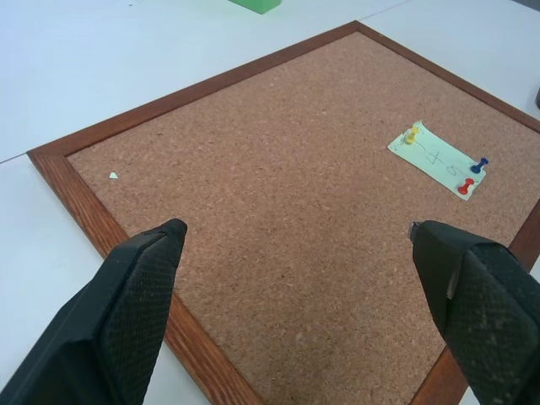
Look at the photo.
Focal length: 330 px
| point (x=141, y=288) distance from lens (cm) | 7.2 |
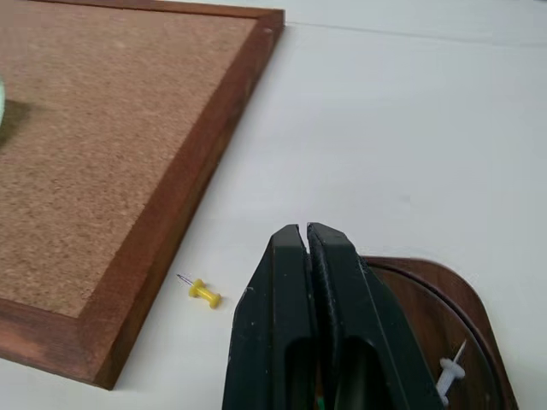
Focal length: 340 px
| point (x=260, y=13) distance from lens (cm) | 28.5 |
